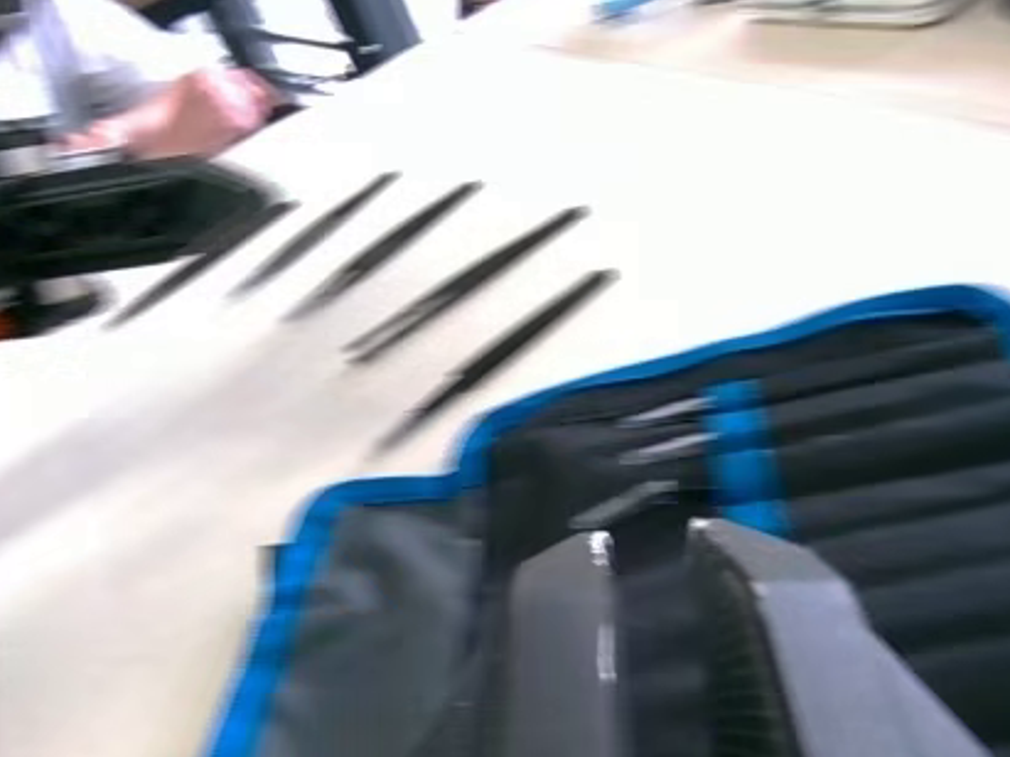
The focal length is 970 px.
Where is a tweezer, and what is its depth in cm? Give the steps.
Location: (443, 298)
Edges: (351, 357), (581, 207)
Apparent size = √((581 − 351)² + (357 − 207)²) = 275 px
True size ≈ 11.6 cm
Distance from the camera = focal length × true size ÷ apparent size = 970 × 11.6 ÷ 275 = 40.9 cm
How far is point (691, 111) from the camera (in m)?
0.44
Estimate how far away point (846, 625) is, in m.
0.07
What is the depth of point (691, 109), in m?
0.44
